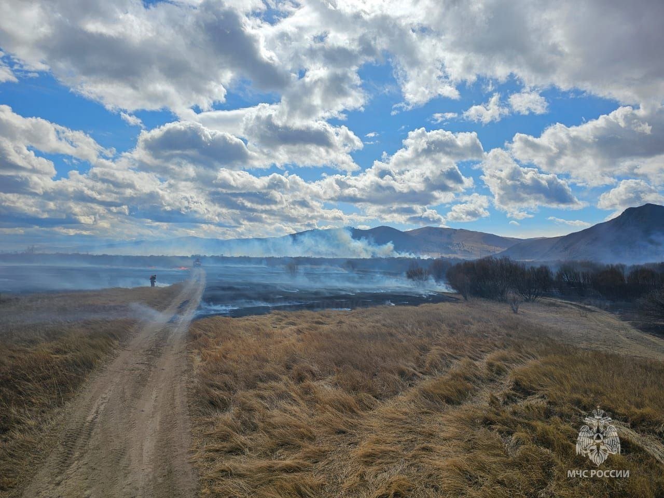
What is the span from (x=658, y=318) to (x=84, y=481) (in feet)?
155

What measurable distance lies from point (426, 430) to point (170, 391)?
27.3 ft

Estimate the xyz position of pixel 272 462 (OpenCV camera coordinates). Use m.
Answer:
(-1.29, 4.65, 6.96)

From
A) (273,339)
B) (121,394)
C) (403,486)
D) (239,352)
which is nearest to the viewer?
(403,486)

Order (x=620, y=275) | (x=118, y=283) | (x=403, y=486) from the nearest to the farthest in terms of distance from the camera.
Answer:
(x=403, y=486), (x=620, y=275), (x=118, y=283)

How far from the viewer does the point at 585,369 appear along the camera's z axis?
11.5 metres

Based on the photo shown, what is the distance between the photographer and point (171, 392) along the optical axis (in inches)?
424

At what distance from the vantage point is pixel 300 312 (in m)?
31.6

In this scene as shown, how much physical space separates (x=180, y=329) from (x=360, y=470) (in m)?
18.2

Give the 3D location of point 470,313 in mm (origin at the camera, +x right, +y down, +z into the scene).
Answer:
(13869, 6403, 32062)

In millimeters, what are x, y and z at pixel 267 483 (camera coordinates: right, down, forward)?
(-1294, 4702, 6426)

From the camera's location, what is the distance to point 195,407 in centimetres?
968

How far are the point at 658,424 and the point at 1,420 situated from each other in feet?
52.1

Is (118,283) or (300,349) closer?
(300,349)

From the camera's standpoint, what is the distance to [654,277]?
46.6 meters

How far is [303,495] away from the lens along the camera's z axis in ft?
19.8

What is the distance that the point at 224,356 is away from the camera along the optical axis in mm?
14680

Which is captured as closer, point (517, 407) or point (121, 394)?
point (517, 407)

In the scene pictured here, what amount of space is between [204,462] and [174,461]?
641 millimetres

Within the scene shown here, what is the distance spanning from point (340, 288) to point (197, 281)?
101 feet

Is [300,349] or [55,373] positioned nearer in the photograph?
[55,373]

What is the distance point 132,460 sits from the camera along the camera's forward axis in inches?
275

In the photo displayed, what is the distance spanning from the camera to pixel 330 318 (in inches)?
1124
